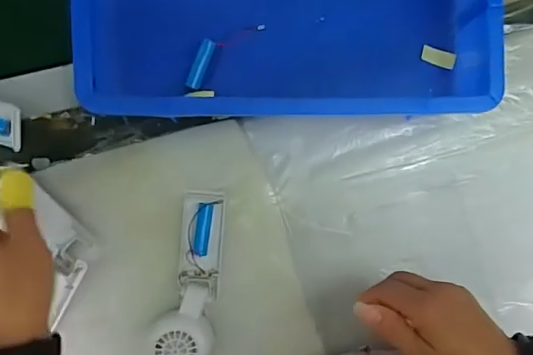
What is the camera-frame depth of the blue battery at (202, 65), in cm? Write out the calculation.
Edges: (210, 39), (190, 91)
Physical span across the view ≈ 5.4 cm
Apparent span = √((210 − 190)² + (91 − 39)²) = 56 px
Focal length ≈ 520 px
Depth = focal length × physical span / apparent span = 520 × 5.4 / 56 = 50.1 cm
